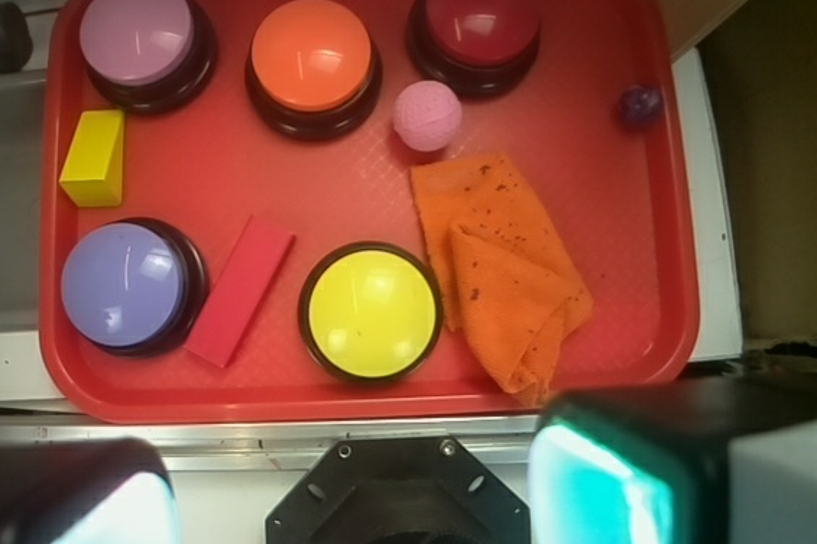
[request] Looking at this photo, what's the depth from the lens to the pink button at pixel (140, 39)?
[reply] 10.7 inches
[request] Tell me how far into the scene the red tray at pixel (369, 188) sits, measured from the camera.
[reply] 11.7 inches
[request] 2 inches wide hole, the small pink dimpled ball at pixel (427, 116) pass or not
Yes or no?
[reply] Yes
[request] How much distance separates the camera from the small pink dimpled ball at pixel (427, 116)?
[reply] 10.8 inches
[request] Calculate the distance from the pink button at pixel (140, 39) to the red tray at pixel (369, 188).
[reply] 6.4 inches
